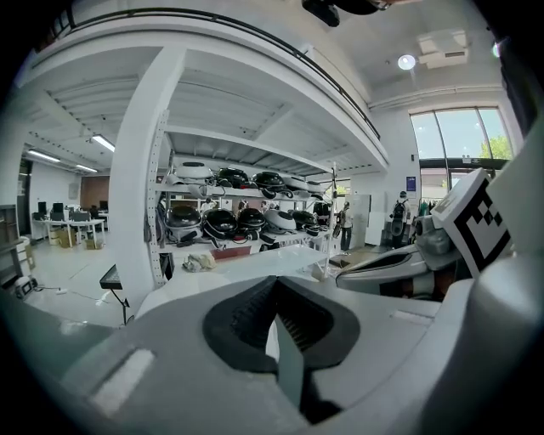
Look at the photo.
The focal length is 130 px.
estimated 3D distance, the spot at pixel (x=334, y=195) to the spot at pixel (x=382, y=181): 3.16 meters
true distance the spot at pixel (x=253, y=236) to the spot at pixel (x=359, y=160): 4.00 meters
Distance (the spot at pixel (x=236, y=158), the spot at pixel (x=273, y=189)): 0.61 meters
